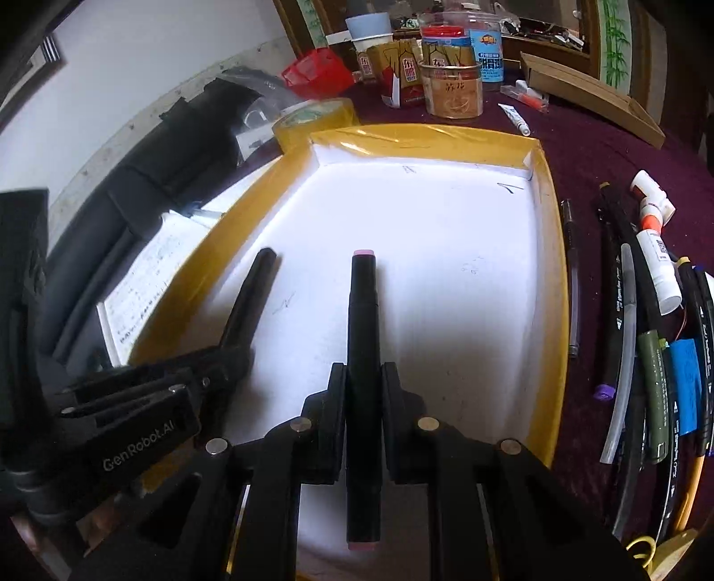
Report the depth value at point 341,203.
8.7 in
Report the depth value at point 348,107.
10.6 in
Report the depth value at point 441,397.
4.8 in
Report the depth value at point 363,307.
5.5 in
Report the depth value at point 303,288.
7.1 in
